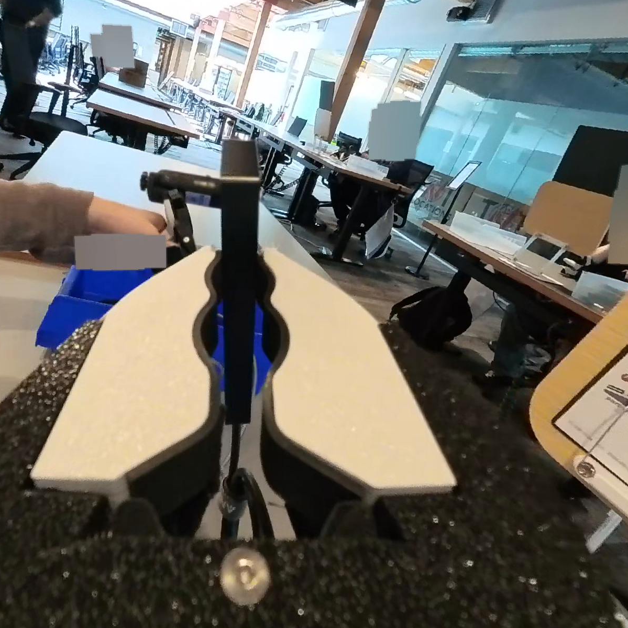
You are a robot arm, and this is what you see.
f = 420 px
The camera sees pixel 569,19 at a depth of 433 centimetres.
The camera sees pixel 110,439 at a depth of 7 centimetres.
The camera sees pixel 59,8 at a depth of 254 centimetres.
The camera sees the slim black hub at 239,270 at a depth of 12 centimetres.
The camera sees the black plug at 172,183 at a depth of 46 centimetres.
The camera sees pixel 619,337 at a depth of 43 centimetres.
